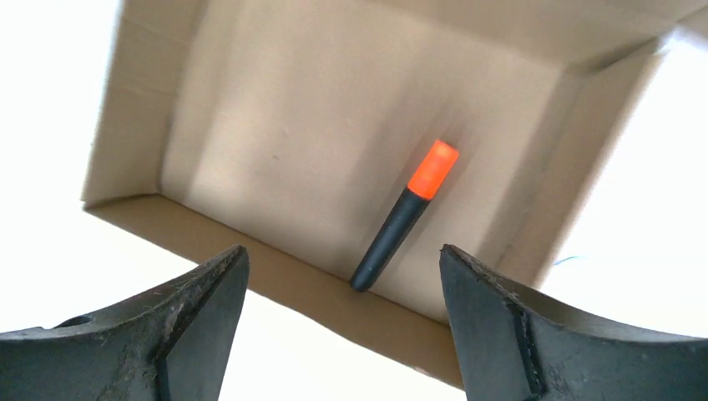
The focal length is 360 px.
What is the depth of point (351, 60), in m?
0.233
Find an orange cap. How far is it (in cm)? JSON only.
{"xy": [433, 170], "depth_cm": 21.2}
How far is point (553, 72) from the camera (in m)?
0.211
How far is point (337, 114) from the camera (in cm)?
24.0
